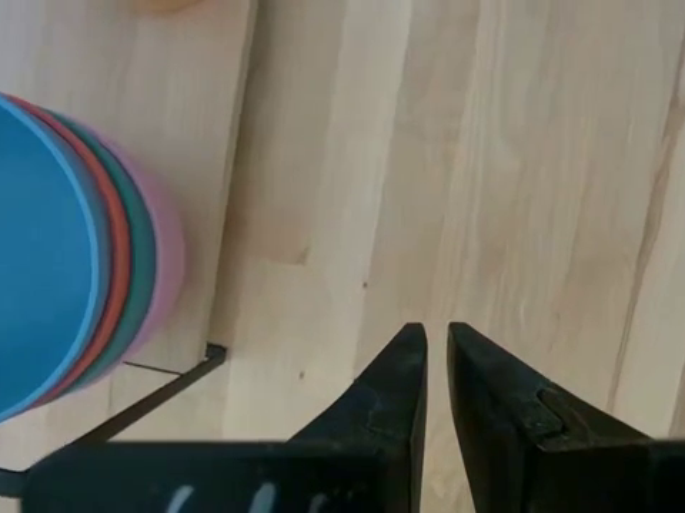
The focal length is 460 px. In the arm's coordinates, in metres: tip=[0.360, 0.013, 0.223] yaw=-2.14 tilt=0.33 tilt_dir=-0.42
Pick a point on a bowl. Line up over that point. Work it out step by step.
Bowl: pixel (22, 211)
Where the gripper would land: (430, 279)
Gap right in the picture ~ -0.211 m
Gap up in the picture ~ 0.042 m
Picture right, in the arm's axes = (cos(yaw), sin(yaw)) = (cos(-2.14), sin(-2.14)) = (-0.539, -0.842)
Picture up, in the arm's axes = (-sin(yaw), cos(yaw)) = (0.842, -0.539)
Move = gap right * picture right + gap up * picture up = -0.211 * (-0.539, -0.842) + 0.042 * (0.842, -0.539) = (0.149, 0.155) m
Target = tip + move = (0.360, 0.013) + (0.149, 0.155) = (0.509, 0.168) m
Distance to move = sqrt(0.149**2 + 0.155**2) = 0.215 m
Lined up already (within 0.02 m)? 0.215 >= 0.02, so no
